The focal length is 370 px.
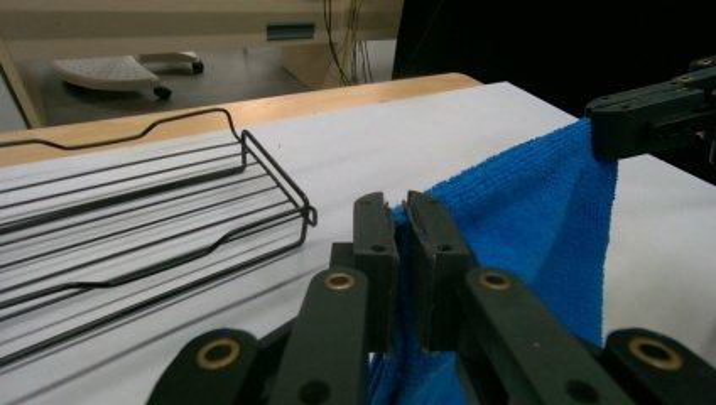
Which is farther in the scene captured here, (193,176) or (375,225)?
(193,176)

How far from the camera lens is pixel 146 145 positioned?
1.141ft

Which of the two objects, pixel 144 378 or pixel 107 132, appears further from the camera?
pixel 107 132

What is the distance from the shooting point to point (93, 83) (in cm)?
141.5

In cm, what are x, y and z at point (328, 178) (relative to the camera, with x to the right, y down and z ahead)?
(-2.7, -2.3, 35.4)

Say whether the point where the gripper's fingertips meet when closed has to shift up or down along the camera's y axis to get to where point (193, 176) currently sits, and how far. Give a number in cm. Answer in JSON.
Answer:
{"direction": "up", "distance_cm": 2.9}

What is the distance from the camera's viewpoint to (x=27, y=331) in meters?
0.20

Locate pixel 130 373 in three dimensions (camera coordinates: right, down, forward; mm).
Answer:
(-119, 91, 192)

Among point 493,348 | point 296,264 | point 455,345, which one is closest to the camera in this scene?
point 493,348

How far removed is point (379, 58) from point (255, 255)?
66.10 inches

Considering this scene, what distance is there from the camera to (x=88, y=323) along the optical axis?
0.21 metres

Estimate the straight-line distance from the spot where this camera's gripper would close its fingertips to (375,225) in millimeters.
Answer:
23

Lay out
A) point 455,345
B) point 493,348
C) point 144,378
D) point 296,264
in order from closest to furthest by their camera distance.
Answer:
point 493,348
point 455,345
point 144,378
point 296,264

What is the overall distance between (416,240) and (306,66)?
1.88 metres

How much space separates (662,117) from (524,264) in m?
0.09

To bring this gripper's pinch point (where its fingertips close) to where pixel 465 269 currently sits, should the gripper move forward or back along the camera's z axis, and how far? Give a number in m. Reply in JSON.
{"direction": "back", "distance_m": 0.037}

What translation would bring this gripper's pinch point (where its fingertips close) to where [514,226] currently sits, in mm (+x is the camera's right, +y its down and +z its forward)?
(45, 2, 16)

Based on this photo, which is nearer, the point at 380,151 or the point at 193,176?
the point at 193,176

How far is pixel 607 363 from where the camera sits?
0.06 m

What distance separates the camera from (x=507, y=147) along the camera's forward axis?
0.46m

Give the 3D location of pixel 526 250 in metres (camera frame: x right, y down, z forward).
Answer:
(0.063, 0.018, 0.135)

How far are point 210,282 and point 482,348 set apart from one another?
21.5cm

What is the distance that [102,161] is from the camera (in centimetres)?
31.9

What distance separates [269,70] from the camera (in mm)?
1973

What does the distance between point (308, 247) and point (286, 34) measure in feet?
4.44

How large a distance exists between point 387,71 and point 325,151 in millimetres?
1574

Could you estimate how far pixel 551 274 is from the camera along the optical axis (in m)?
0.15
